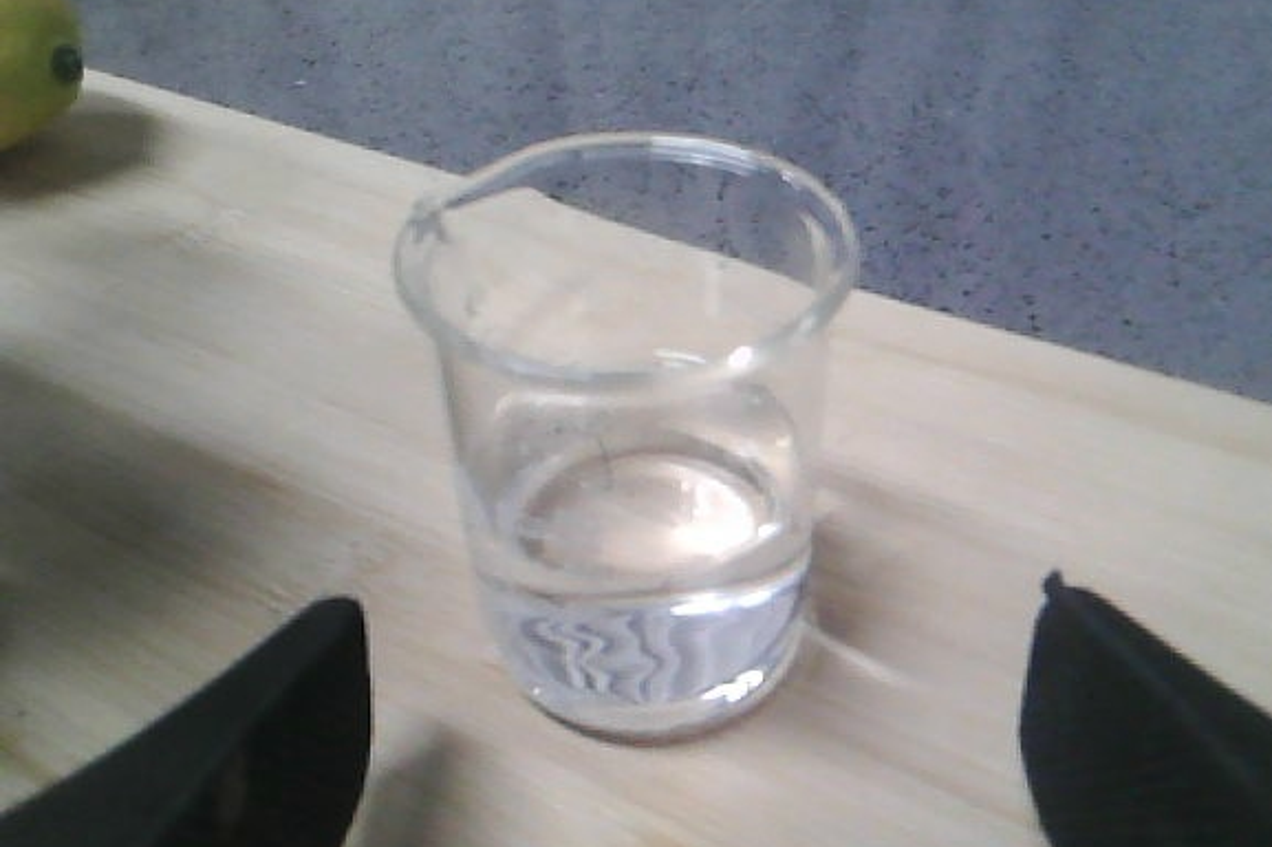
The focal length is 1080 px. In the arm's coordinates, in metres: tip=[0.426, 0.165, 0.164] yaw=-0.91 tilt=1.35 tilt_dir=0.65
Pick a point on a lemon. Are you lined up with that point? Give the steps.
Lemon: at (40, 56)
Spot straight below the gripper: (722, 821)
Error right in the picture ≈ -0.141 m
Error up in the picture ≈ 0.155 m
Picture right, in the arm's axes = (cos(yaw), sin(yaw)) = (cos(-0.91), sin(-0.91)) = (0.614, -0.790)
Picture up, in the arm's axes = (-sin(yaw), cos(yaw)) = (0.790, 0.614)
Move = error right * picture right + error up * picture up = -0.141 * (0.614, -0.790) + 0.155 * (0.790, 0.614) = (0.036, 0.207) m
Goal = tip + move = (0.426, 0.165) + (0.036, 0.207) = (0.462, 0.372) m
Length of the move = sqrt(0.036^2 + 0.207^2) = 0.210 m
Lined up (within 0.02 m)? 0.210 >= 0.02, so no
